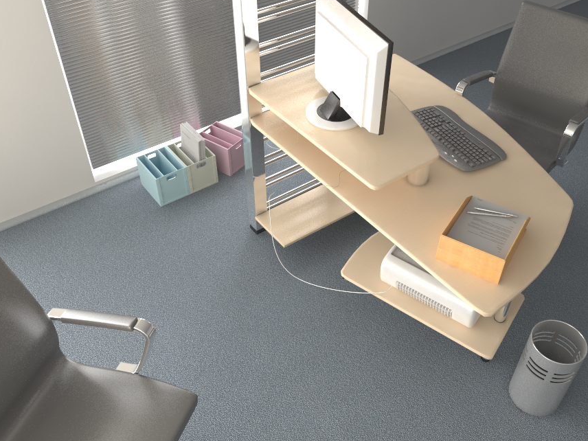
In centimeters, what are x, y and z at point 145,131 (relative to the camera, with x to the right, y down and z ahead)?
(-86, -52, 359)

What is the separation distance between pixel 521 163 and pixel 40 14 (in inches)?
87.8

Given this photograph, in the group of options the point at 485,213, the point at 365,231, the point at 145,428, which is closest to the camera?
the point at 145,428

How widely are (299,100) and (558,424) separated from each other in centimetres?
170

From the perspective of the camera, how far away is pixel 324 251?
3.15 meters

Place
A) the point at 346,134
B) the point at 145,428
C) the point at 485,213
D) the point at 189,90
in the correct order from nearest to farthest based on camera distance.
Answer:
1. the point at 145,428
2. the point at 485,213
3. the point at 346,134
4. the point at 189,90

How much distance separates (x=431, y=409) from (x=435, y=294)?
19.0 inches

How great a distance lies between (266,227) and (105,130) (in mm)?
1110

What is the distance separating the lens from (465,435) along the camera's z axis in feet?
7.87

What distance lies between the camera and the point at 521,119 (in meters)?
3.14

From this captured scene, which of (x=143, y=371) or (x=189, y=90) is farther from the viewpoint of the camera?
(x=189, y=90)

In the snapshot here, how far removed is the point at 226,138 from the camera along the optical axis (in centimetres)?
365

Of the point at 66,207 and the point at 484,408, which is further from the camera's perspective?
the point at 66,207

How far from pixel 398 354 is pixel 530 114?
143 centimetres

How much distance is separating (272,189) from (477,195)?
1.44 metres

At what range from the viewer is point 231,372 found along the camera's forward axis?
103 inches

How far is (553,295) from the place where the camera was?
115 inches

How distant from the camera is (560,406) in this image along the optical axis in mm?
2483

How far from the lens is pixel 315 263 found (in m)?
3.09

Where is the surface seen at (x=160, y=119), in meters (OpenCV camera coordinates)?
(-0.78, -0.59, 3.60)

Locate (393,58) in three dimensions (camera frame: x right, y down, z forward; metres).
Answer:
(0.52, -0.85, 3.16)

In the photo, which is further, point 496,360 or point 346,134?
point 496,360

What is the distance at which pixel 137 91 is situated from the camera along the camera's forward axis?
3409mm
